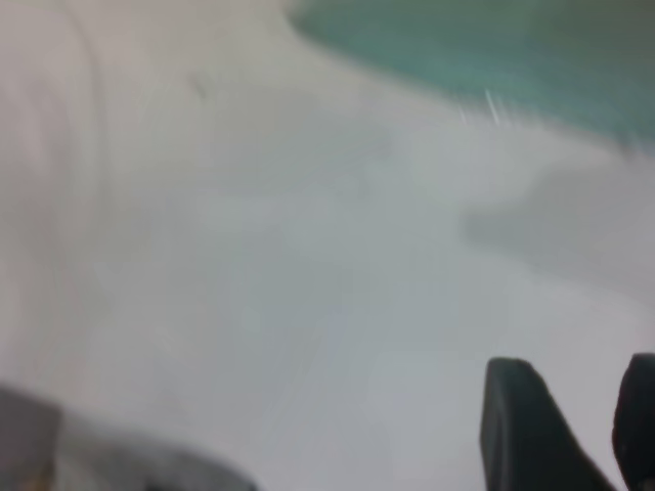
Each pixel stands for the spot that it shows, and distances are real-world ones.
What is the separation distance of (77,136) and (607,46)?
12.42 inches

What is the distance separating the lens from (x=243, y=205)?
0.383m

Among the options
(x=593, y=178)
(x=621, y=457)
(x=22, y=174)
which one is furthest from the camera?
(x=22, y=174)

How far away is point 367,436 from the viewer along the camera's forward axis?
1.277ft

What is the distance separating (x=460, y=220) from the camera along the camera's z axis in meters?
0.349

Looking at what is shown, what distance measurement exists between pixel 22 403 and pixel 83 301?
100mm

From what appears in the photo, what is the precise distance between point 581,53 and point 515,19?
3.7 cm

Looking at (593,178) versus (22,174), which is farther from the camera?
(22,174)

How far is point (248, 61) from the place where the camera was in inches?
14.47

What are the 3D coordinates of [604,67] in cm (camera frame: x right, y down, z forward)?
(14.0, -9.1, 31.1)

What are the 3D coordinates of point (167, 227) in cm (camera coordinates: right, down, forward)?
(-9.9, -1.5, 40.0)

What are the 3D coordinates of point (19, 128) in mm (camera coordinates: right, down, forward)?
(-201, -81, 417)

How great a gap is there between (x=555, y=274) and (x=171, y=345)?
24.4cm

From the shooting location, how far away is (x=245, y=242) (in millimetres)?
387

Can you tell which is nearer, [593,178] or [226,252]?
[593,178]

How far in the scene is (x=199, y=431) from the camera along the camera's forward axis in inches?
16.60

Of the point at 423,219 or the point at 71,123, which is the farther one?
the point at 71,123

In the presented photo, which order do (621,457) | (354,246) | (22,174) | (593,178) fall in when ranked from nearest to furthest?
(621,457) < (593,178) < (354,246) < (22,174)

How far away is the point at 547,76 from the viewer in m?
0.320

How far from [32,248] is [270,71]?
208 millimetres

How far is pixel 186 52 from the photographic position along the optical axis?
0.377 m

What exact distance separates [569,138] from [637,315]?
0.101 meters

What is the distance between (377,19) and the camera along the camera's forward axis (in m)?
0.342
